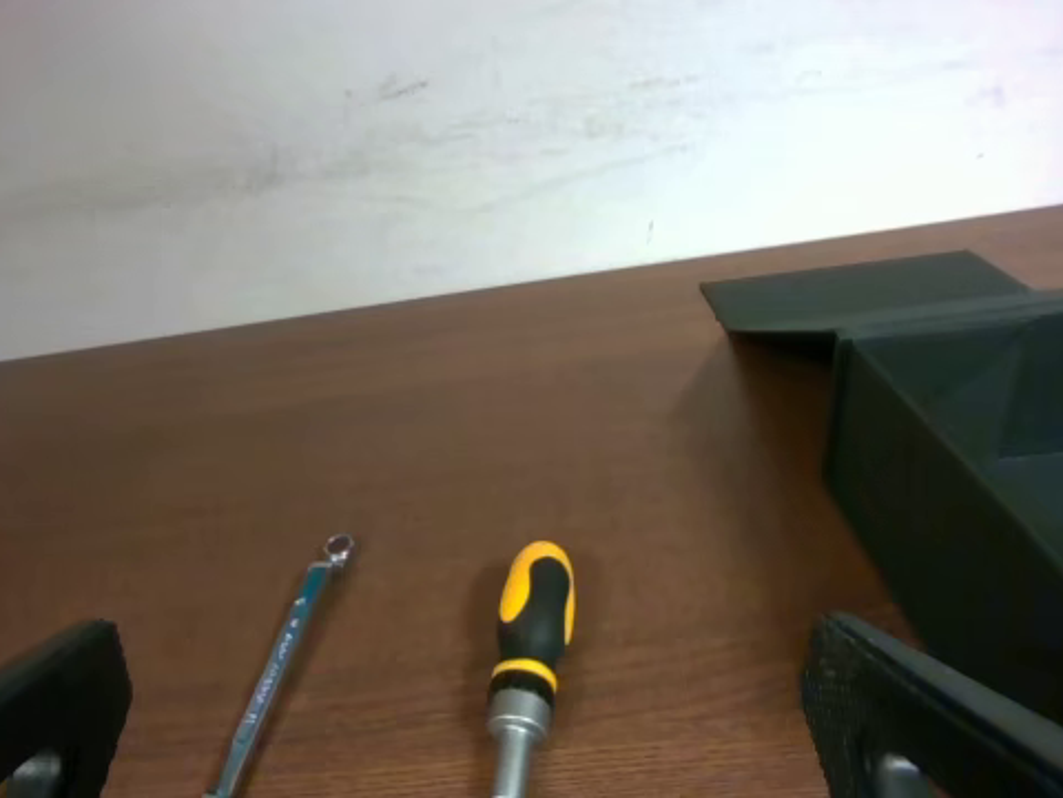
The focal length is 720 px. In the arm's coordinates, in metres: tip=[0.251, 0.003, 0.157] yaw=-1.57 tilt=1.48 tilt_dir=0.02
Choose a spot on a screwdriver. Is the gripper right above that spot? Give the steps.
Screwdriver: pixel (534, 612)
Going straight down, the gripper lands: below the image
Gap right in the image ≈ 0.006 m
Gap up in the image ≈ 0.132 m
Image right, in the arm's axes = (cos(yaw), sin(yaw)) = (cos(-1.57), sin(-1.57)) = (0.001, -1.000)
Image up, in the arm's axes = (-sin(yaw), cos(yaw)) = (1.000, 0.001)
Move = gap right * image right + gap up * image up = 0.006 * (0.001, -1.000) + 0.132 * (1.000, 0.001) = (0.132, -0.006) m
Goal = tip + move = (0.251, 0.003) + (0.132, -0.006) = (0.383, -0.003) m
Length of the move = sqrt(0.132^2 + (-0.006)^2) = 0.132 m
Lined up (within 0.02 m)? 0.132 >= 0.02, so no
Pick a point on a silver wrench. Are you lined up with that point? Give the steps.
Silver wrench: pixel (326, 566)
Going straight down, the gripper lands: below the image
Gap right in the image ≈ -0.093 m
Gap up in the image ≈ 0.192 m
Image right, in the arm's axes = (cos(yaw), sin(yaw)) = (cos(-1.57), sin(-1.57)) = (0.001, -1.000)
Image up, in the arm's axes = (-sin(yaw), cos(yaw)) = (1.000, 0.001)
Move = gap right * image right + gap up * image up = -0.093 * (0.001, -1.000) + 0.192 * (1.000, 0.001) = (0.192, 0.093) m
Goal = tip + move = (0.251, 0.003) + (0.192, 0.093) = (0.443, 0.096) m
Length of the move = sqrt(0.192^2 + 0.093^2) = 0.213 m
Lined up (within 0.02 m)? 0.213 >= 0.02, so no
